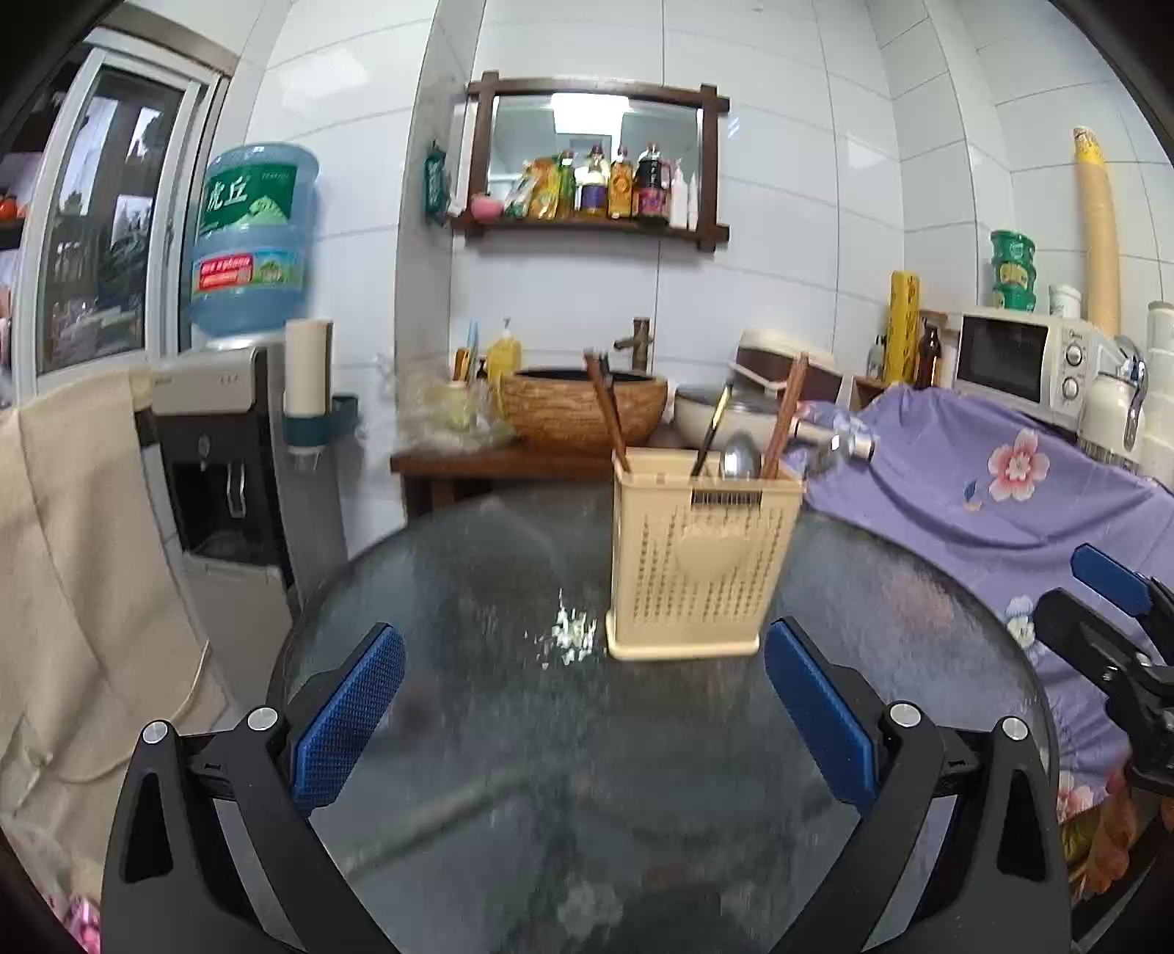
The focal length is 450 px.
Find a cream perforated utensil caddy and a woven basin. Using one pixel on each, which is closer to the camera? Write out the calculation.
Cream perforated utensil caddy: pixel (698, 548), depth ≈ 31.7 cm
Woven basin: pixel (548, 405), depth ≈ 88.1 cm
Compare the depths: 31.7 < 88.1
Closer to the camera: cream perforated utensil caddy
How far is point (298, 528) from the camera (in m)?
0.77
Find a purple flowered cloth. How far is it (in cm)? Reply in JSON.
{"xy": [968, 485], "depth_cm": 71.7}
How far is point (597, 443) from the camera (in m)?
0.92
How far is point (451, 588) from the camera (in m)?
0.44
